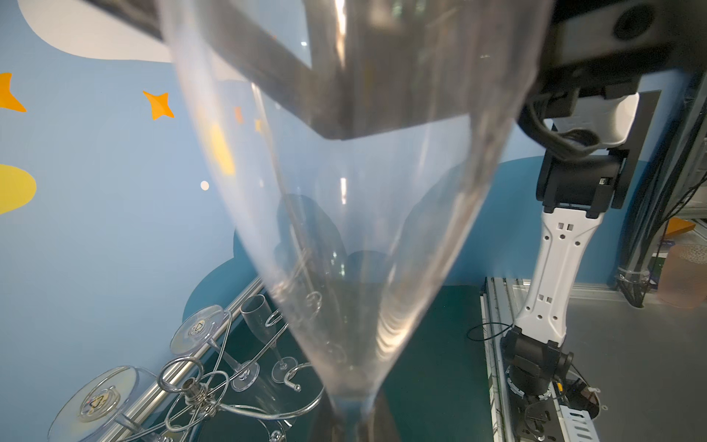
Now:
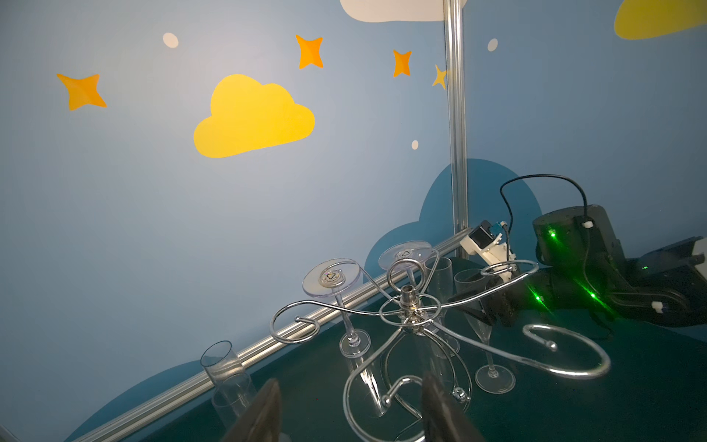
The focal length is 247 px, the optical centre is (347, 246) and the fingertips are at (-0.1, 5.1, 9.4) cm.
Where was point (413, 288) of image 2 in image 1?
[194, 380]
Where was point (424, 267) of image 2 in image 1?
[214, 344]
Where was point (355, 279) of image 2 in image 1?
[134, 386]
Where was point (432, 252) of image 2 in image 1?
[223, 317]
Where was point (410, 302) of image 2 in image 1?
[195, 394]
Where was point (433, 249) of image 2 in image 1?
[225, 312]
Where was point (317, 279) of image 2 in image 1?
[75, 416]
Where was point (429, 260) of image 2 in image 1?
[219, 334]
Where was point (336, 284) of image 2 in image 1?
[106, 409]
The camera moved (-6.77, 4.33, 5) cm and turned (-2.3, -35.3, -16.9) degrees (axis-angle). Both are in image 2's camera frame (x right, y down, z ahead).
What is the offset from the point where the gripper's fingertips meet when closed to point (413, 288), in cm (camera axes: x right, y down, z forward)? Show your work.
Same point in image 1: (194, 380)
Lens distortion: small
With the camera's turn undone = (194, 380) rotated by (2.3, 35.3, 16.9) degrees = (338, 325)
Parallax in x = 338 - 413 = -75 px
Pixels from centre = 338 - 347 = -9 px
Depth = (focal length * move right - pixels from centre * move ahead) / parallax = (247 * (-6.77) - (-9) * 5) / (-75) = (-1672.19 - (-45)) / (-75) = -1627.19 / (-75) = 21.7 cm
Right of the camera ~ 5.7 cm
Down from the camera ~ 3.4 cm
Offset = (right, down, depth) - fingertips = (5.7, 3.4, 21.7) - (-0.1, 5.1, 9.4) = (5.8, -1.7, 12.3) cm
Would closing now pinch that exact spot? no
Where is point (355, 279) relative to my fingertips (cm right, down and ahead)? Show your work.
Same point in image 1: (134, 386)
Lens distortion: small
With the camera's turn undone = (134, 386) rotated by (2.3, 35.3, 16.9) degrees = (304, 309)
Parallax in x = 304 - 355 = -51 px
Pixels from centre = 304 - 347 = -43 px
Depth = (focal length * move right - pixels from centre * move ahead) / parallax = (247 * (-6.77) - (-43) * 5) / (-51) = (-1672.19 - (-215)) / (-51) = -1457.19 / (-51) = 28.6 cm
Right of the camera ~ 0.9 cm
Down from the camera ~ 3.5 cm
Offset = (right, down, depth) - fingertips = (0.9, 3.5, 28.6) - (-0.1, 5.1, 9.4) = (1.0, -1.6, 19.2) cm
Would closing now pinch that exact spot? no
